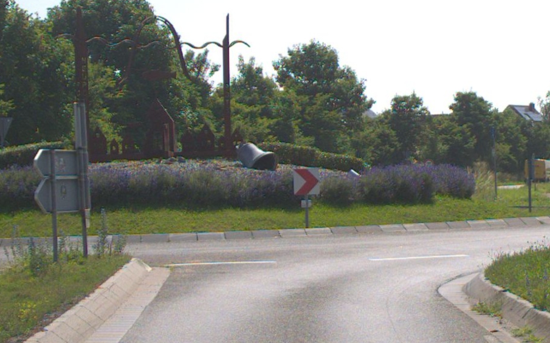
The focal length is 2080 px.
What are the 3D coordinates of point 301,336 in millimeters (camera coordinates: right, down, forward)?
(227, 1383, 17605)

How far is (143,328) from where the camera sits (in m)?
18.6

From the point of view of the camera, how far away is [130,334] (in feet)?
58.4

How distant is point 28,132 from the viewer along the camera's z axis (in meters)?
79.1

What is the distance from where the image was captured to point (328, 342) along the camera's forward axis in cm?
1693

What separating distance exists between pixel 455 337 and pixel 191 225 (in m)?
24.5

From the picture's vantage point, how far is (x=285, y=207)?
42510mm

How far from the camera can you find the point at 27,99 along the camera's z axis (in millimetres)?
79149

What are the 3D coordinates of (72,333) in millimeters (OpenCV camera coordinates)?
(-1617, 1288, 16667)

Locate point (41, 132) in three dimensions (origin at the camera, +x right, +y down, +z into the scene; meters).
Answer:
(-8.84, -1.48, 79.22)

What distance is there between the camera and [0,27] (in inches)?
3142

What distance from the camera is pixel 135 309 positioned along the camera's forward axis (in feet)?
70.9

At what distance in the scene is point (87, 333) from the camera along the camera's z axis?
17120 millimetres
